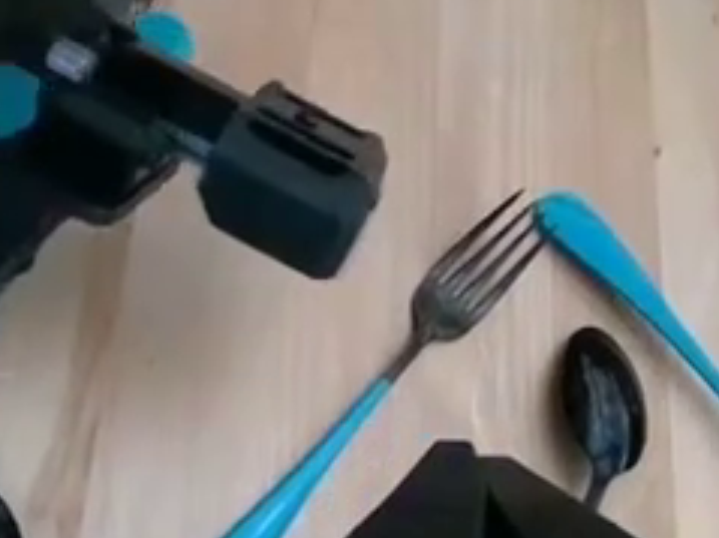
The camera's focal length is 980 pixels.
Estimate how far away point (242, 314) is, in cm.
27.9
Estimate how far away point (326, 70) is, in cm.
32.0
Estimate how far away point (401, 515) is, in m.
0.08
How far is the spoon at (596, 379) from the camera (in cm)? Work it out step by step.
Physical size ≈ 4.8 cm
Edges: (583, 328), (620, 474)
Apparent size = √((620 − 583)² + (474 − 328)²) = 151 px
Distance from the camera = focal length × physical size ÷ apparent size = 980 × 4.8 ÷ 151 = 31.2 cm
